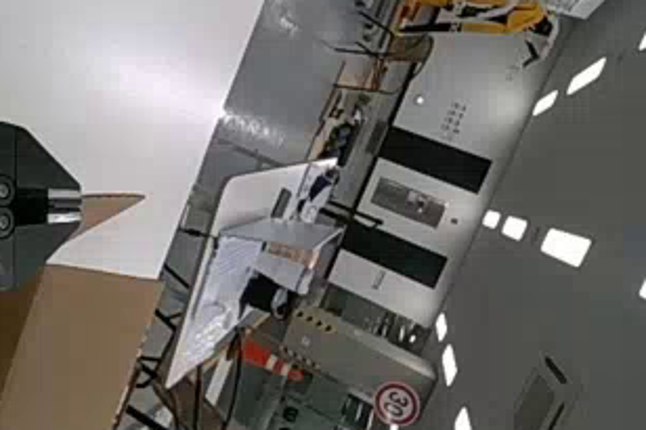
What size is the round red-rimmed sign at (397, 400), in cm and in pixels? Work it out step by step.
True size ~ 43.1 cm
Edge pixels: (397, 382), (397, 424)
Apparent size = 424 - 382 = 42 px
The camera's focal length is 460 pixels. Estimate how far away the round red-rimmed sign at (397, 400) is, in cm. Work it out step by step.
Distance from the camera = focal length * true size / apparent size = 460 * 43.1 / 42 = 472.0 cm
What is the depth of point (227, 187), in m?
1.05
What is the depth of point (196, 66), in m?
0.51
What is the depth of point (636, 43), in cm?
517.3
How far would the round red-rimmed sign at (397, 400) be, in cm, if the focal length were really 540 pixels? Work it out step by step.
Distance from the camera = focal length * true size / apparent size = 540 * 43.1 / 42 = 554.1 cm
